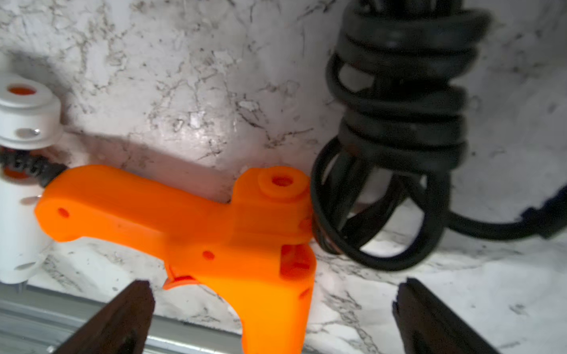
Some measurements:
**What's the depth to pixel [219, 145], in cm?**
Around 10.5 centimeters.

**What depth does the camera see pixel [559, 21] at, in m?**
About 0.071 meters from the camera.

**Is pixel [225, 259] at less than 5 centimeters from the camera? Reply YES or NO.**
NO

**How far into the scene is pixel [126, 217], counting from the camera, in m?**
Close to 0.102 meters.

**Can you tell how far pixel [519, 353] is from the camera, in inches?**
5.4 inches from the camera.

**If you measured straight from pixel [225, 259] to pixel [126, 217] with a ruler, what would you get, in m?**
Roughly 0.041 meters.

